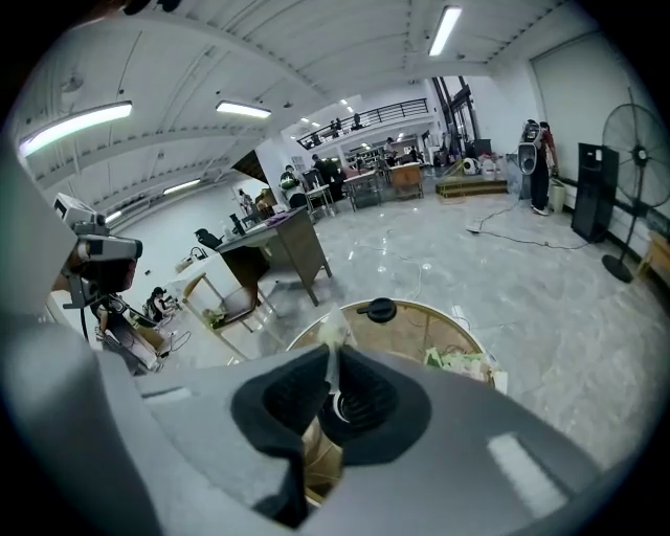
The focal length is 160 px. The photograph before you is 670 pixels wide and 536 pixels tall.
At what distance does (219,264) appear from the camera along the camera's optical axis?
2.199 metres

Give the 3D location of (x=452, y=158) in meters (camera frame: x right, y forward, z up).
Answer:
(5.088, 5.201, 4.776)

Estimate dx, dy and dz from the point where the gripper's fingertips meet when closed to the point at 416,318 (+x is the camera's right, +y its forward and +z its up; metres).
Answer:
(0.274, 0.383, -0.127)

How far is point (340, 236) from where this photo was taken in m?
2.575

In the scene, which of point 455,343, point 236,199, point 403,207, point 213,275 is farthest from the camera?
point 236,199

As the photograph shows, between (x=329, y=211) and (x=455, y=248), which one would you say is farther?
(x=329, y=211)

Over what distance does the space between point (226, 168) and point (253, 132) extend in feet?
5.238

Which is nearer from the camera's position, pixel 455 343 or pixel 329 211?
pixel 455 343

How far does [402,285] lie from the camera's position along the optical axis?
4.030 feet

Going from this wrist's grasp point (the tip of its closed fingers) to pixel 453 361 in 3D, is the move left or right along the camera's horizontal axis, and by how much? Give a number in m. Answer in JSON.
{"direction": "right", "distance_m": 0.249}

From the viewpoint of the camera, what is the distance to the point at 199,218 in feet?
12.456

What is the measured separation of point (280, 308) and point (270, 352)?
48.4 cm

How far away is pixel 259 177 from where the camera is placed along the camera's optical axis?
464.8 cm

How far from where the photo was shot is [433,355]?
0.991ft

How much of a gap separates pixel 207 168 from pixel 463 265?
19.014 ft

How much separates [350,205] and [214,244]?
3280mm

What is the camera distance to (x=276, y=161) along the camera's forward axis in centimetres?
393.2

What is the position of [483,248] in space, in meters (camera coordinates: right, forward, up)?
(1.424, 1.208, 0.173)

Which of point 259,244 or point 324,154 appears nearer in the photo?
point 259,244

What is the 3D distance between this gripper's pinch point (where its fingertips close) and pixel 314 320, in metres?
1.188

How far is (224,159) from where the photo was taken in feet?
11.640

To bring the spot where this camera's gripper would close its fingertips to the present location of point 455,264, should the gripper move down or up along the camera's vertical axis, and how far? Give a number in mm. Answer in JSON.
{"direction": "up", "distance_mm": 70}

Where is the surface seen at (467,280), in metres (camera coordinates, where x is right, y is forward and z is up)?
(1.006, 1.013, -0.107)

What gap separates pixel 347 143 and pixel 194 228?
612.6cm

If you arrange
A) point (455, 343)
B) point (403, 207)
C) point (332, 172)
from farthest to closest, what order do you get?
point (332, 172) → point (403, 207) → point (455, 343)

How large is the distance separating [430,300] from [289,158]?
457.5 cm

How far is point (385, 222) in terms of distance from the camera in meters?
2.478
